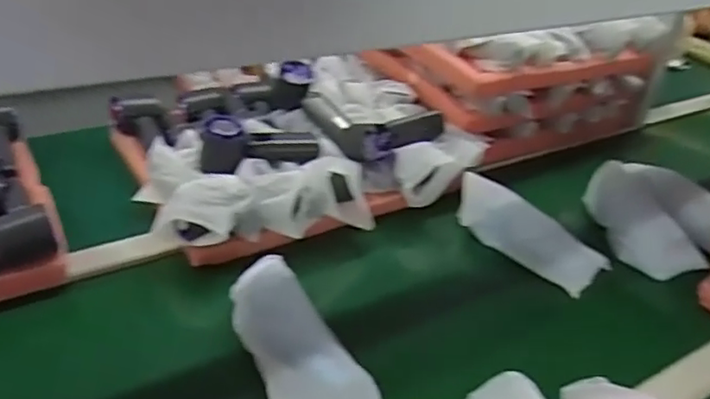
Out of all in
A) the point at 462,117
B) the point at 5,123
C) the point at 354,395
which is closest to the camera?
the point at 354,395

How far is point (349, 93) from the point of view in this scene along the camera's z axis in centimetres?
102.3

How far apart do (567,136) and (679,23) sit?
310 millimetres

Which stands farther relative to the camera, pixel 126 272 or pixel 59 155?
pixel 59 155

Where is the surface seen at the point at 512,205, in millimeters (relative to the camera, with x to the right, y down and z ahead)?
(209, 7, 830)

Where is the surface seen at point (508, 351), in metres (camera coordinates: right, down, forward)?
(0.183, 0.181, 0.746)

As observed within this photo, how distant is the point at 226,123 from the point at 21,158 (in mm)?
301

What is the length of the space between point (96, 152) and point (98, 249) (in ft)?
0.89

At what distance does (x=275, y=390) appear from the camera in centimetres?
55.7

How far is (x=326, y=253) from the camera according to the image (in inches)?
35.80

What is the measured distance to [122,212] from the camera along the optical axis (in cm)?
93.6

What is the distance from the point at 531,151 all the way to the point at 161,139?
60.9 centimetres

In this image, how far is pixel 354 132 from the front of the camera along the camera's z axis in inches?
33.93

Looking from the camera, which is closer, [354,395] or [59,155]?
[354,395]

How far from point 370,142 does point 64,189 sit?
0.44m

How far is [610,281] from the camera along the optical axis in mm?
788

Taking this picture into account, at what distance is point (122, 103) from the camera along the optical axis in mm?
916

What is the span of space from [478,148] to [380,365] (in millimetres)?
344

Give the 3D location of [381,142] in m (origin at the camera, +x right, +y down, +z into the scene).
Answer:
(0.036, -0.078, 0.845)

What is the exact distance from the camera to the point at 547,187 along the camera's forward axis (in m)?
1.21

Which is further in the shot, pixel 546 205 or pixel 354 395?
pixel 546 205

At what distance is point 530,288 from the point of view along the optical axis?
784mm

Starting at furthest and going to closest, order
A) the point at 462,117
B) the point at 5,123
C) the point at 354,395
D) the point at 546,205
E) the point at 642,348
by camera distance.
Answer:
the point at 546,205 > the point at 462,117 > the point at 5,123 > the point at 642,348 > the point at 354,395
